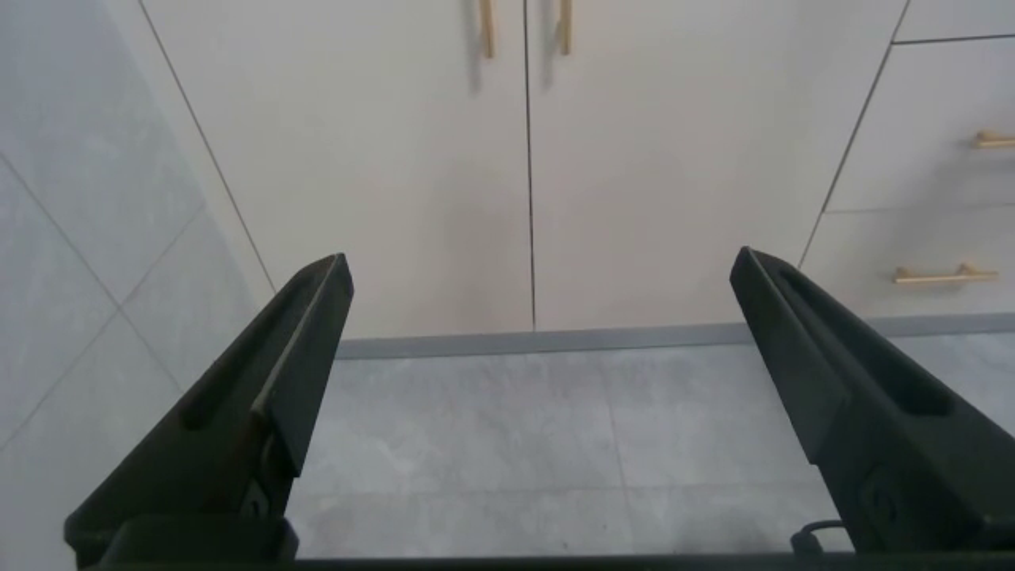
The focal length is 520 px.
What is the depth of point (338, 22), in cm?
51.1
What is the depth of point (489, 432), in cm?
84.4
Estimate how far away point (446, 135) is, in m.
0.596
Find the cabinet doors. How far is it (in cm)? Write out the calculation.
Location: (397, 160)
Opposite edges: (220, 170), (526, 160)
Size in the image = √((526 - 220)² + (170 - 160)²) = 306 px
Physical size ≈ 37.0 cm
Distance = focal length · physical size / size in the image = 520 · 37.0 / 306 = 62.9 cm
